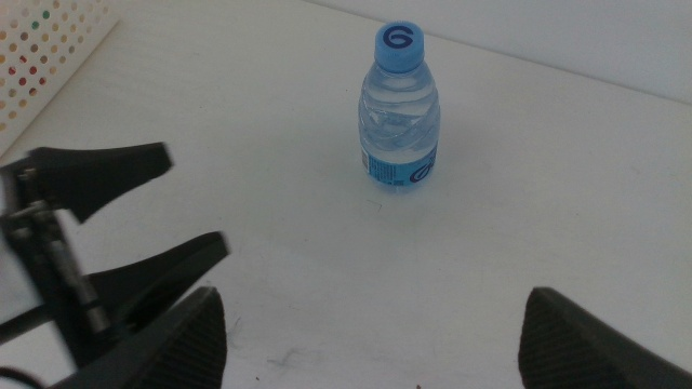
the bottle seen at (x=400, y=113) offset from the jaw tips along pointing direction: 10.0 inches
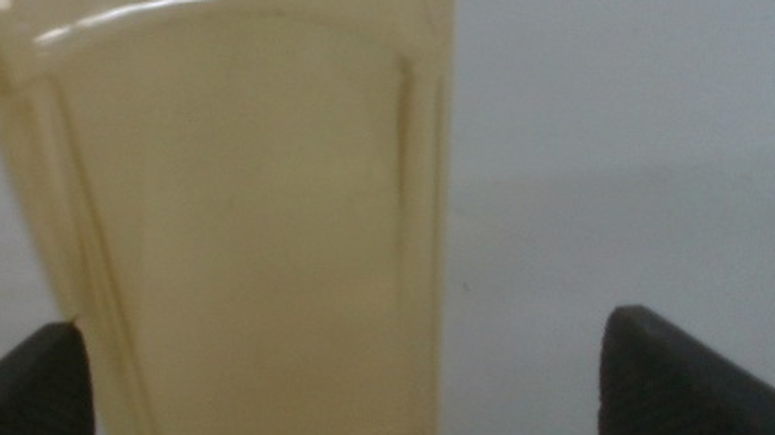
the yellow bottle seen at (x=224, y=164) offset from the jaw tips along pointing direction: 6.2 inches
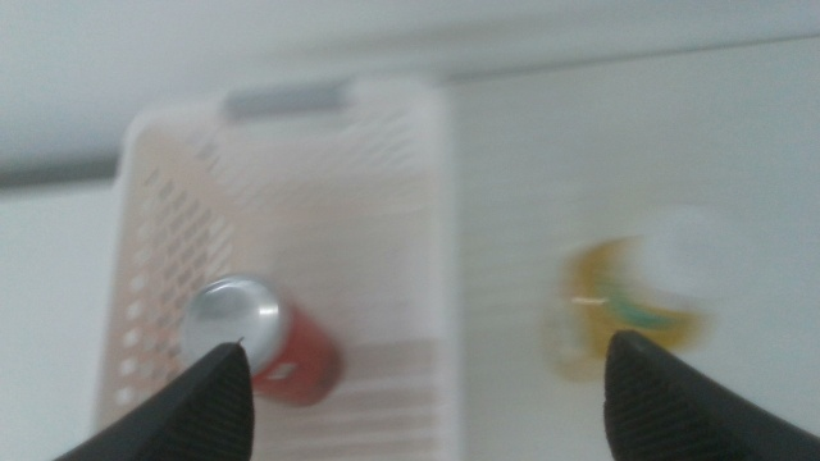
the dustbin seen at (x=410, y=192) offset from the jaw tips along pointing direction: 13.7 inches
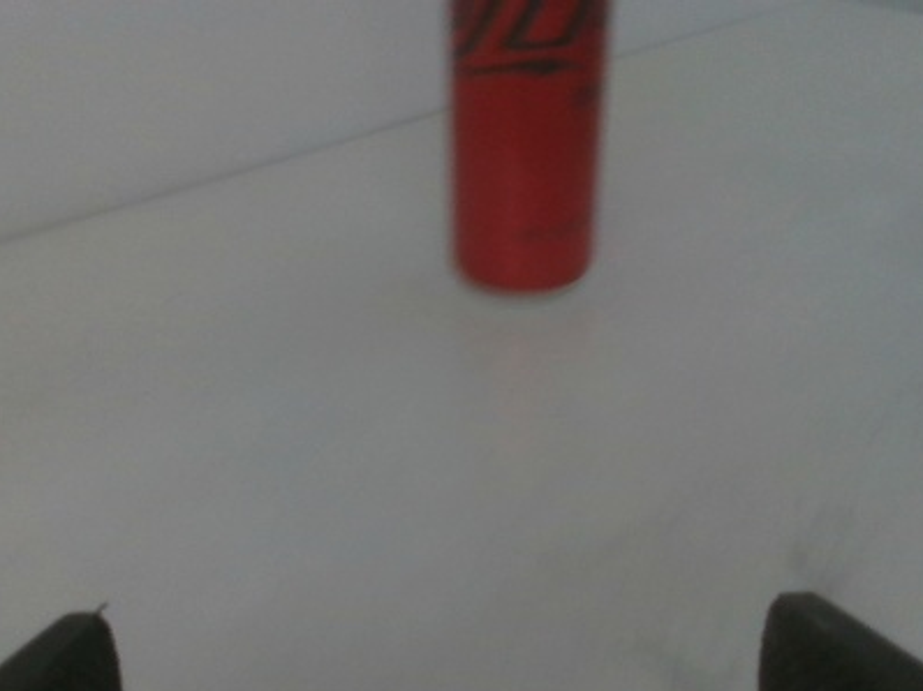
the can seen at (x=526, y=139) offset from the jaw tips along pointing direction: 10.7 inches
